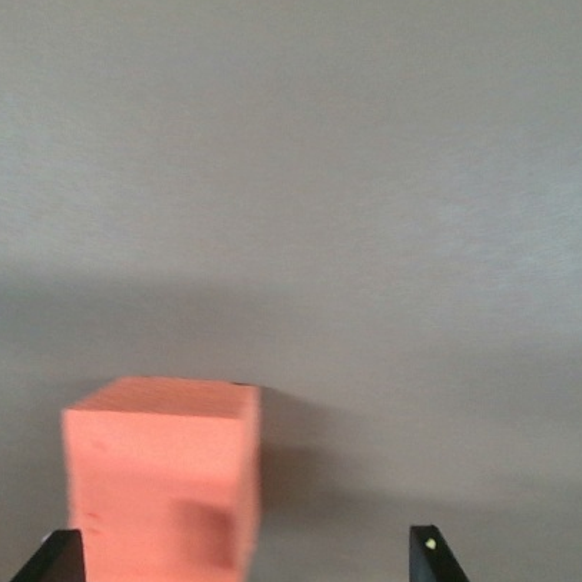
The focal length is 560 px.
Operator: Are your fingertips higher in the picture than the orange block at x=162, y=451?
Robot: No.
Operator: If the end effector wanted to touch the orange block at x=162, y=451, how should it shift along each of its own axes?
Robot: 2.8 cm left; 2.1 cm up; 1.3 cm forward.
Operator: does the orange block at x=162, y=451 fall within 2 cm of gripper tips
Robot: No.
